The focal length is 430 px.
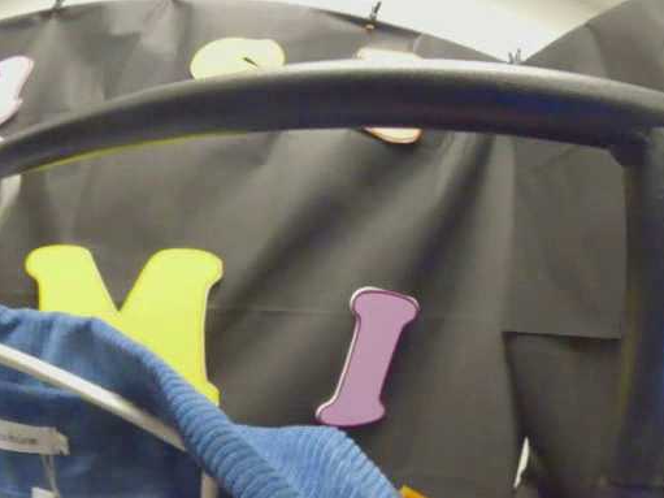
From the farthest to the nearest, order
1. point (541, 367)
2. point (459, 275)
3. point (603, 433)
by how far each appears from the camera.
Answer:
point (459, 275), point (541, 367), point (603, 433)

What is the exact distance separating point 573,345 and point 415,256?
32.9cm

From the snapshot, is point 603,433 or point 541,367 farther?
point 541,367

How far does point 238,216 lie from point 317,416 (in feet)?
1.319

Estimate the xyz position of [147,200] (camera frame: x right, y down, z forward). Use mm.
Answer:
(-302, -102, 633)

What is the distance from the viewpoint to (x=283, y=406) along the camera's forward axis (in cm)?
63.1

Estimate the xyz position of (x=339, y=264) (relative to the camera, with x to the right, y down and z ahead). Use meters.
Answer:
(0.013, 0.030, 0.698)

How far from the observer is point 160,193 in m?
0.641

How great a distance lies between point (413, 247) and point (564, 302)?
0.288m

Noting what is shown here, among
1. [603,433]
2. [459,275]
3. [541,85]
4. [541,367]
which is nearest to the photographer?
[541,85]

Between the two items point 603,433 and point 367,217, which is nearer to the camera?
point 603,433

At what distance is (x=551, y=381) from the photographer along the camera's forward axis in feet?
1.977

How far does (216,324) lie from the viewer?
0.629 m

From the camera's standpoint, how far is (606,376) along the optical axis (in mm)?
497

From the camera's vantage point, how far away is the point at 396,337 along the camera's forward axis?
69.9 centimetres

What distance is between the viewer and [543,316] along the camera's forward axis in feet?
2.135

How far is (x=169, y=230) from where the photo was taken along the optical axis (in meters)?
0.636

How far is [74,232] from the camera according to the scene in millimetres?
600

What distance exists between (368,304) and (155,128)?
61.4cm

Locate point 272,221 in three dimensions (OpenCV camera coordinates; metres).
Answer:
(-0.098, -0.053, 0.675)

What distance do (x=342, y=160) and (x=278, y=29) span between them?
38.7 centimetres

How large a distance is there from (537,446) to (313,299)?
20.70 inches

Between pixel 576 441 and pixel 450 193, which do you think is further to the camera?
pixel 450 193
